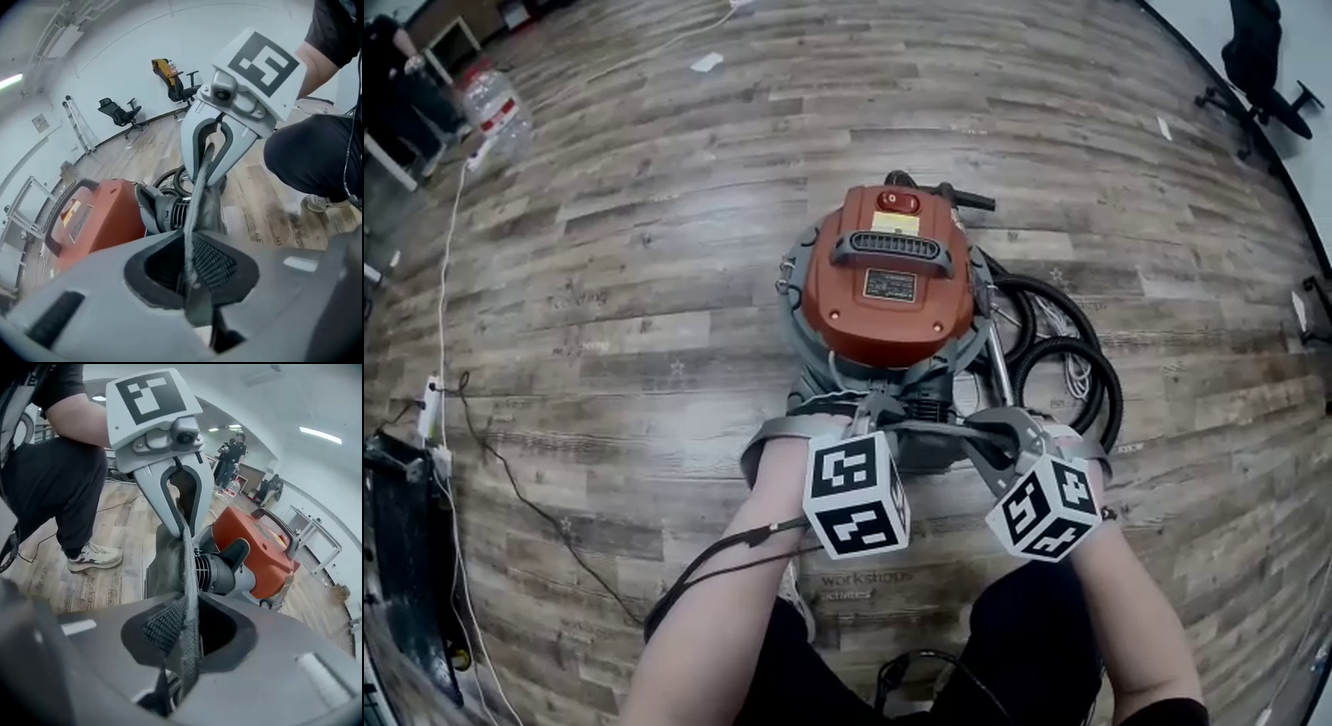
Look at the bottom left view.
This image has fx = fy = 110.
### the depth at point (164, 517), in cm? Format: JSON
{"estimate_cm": 12.8}

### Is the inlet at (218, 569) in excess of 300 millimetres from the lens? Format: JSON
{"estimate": false}

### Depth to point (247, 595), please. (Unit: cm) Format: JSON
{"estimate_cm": 15.8}

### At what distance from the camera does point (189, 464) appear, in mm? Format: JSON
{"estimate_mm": 113}

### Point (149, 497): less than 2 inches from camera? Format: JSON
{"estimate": false}

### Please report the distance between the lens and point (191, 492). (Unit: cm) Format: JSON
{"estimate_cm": 13.7}

